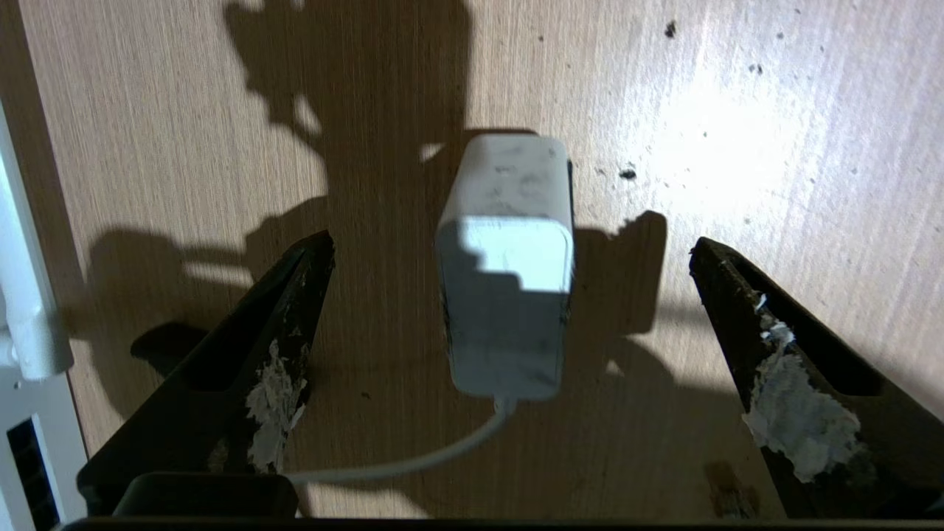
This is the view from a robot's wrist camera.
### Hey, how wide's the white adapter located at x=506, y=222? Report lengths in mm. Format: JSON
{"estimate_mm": 31}

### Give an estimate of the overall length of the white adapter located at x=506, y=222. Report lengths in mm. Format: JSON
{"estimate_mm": 74}

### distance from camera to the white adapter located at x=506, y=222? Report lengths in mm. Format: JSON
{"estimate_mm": 108}

